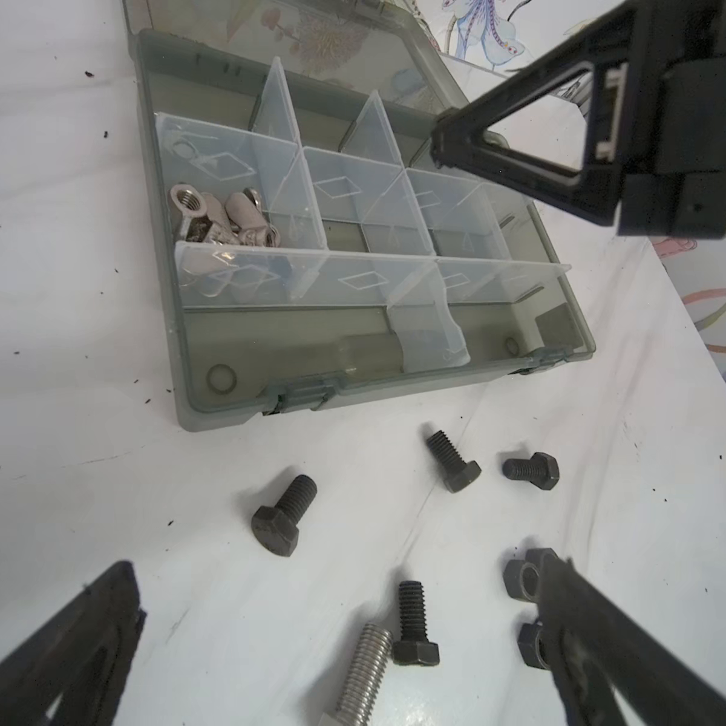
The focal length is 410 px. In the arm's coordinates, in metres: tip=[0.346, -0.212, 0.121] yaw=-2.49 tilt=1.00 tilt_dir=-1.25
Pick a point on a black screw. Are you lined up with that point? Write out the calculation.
Black screw: at (275, 520)
Where the gripper would land if lowered straight down: (223, 577)
Error right in the image ~ 0.016 m
Error up in the image ~ 0.021 m
Image right, in the arm's axes = (cos(yaw), sin(yaw)) = (cos(-2.49), sin(-2.49)) = (-0.795, -0.606)
Image up, in the arm's axes = (-sin(yaw), cos(yaw)) = (0.606, -0.795)
Move = error right * image right + error up * image up = 0.016 * (-0.795, -0.606) + 0.021 * (0.606, -0.795) = (0.000, -0.026) m
Target = tip + move = (0.346, -0.212) + (0.000, -0.026) = (0.346, -0.238) m
Length of the move = sqrt(0.000**2 + (-0.026)**2) = 0.026 m
Lined up (within 0.02 m)? 0.026 >= 0.02, so no
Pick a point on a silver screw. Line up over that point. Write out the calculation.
Silver screw: at (372, 651)
Where the gripper would land if lowered straight down: (223, 577)
Error right in the image ~ 0.070 m
Error up in the image ~ -0.031 m
Image right, in the arm's axes = (cos(yaw), sin(yaw)) = (cos(-2.49), sin(-2.49)) = (-0.795, -0.606)
Image up, in the arm's axes = (-sin(yaw), cos(yaw)) = (0.606, -0.795)
Move = error right * image right + error up * image up = 0.070 * (-0.795, -0.606) + (-0.031) * (0.606, -0.795) = (-0.074, -0.018) m
Target = tip + move = (0.346, -0.212) + (-0.074, -0.018) = (0.272, -0.230) m
Length of the move = sqrt((-0.074)**2 + (-0.018)**2) = 0.076 m
Already lined up (within 0.02 m)? 0.076 >= 0.02, so no
